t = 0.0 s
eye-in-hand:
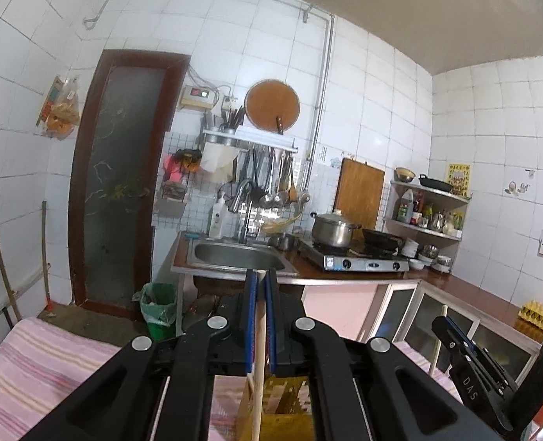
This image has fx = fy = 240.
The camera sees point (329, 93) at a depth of 5.1 ft.
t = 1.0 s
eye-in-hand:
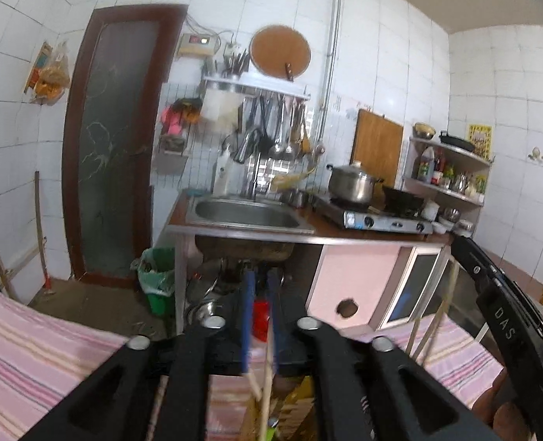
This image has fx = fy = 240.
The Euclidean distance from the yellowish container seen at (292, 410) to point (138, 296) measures 5.0 ft.
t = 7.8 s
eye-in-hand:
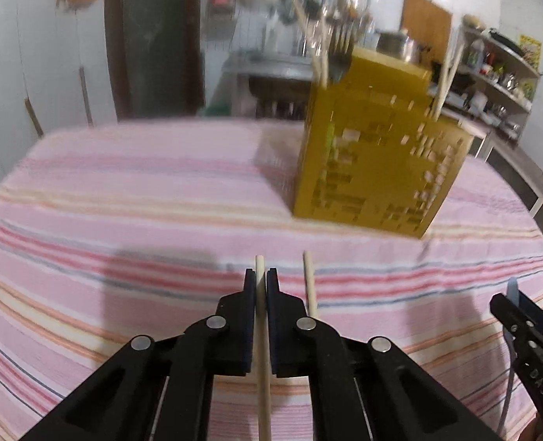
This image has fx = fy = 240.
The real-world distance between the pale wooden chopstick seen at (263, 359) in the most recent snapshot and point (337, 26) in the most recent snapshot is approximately 5.0 ft.
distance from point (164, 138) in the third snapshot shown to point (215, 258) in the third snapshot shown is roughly 0.7 ft
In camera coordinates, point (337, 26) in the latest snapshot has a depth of 3.3 ft.
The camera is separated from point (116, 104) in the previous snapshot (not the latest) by 3.5 ft.
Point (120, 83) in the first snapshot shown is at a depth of 3.8 ft.
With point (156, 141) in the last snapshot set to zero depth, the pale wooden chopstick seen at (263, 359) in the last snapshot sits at -0.6 ft.
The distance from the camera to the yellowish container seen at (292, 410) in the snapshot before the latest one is 0.6 ft.
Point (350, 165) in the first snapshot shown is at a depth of 5.6 ft.
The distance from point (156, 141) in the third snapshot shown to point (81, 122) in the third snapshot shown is 5.0 ft.
